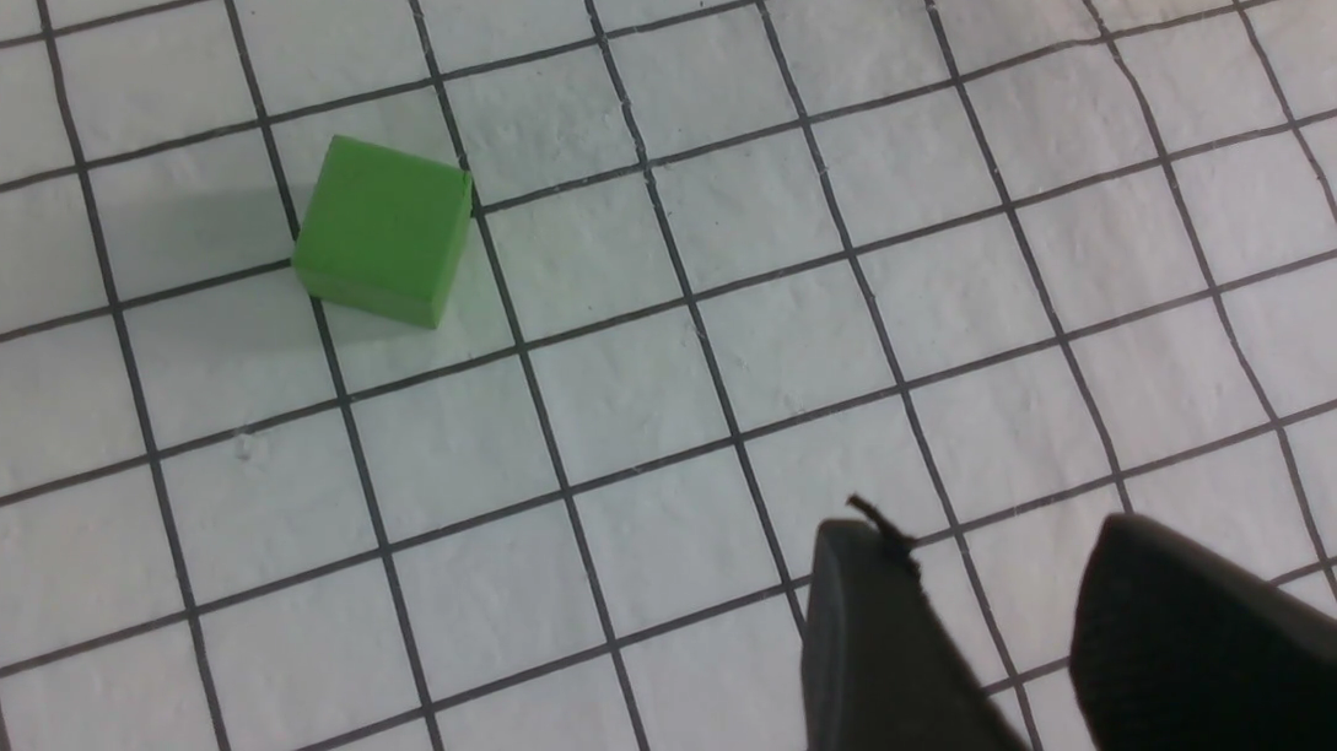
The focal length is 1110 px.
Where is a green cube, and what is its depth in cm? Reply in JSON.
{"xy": [383, 228], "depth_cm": 26.2}
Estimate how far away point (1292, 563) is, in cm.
30.4
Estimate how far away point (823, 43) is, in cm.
32.5
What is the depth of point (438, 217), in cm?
26.4
